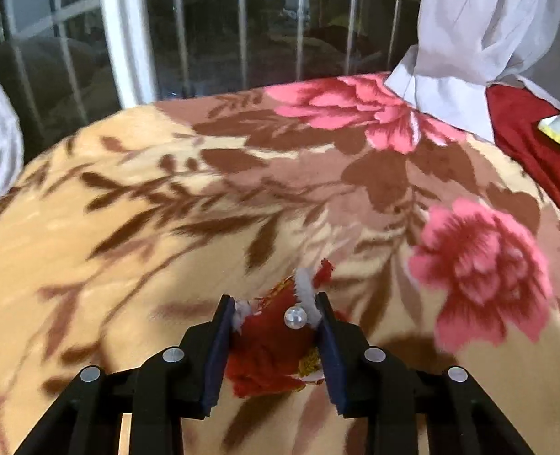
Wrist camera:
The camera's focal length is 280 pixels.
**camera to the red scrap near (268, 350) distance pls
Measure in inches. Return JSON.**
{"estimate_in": 3.6}

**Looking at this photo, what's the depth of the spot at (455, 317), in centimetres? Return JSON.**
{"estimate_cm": 18.4}

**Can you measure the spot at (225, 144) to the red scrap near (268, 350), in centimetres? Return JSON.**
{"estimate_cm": 27.0}

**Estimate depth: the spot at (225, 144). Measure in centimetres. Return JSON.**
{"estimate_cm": 31.4}

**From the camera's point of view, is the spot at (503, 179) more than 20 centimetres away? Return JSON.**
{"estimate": true}

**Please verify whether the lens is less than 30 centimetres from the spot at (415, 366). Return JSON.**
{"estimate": true}

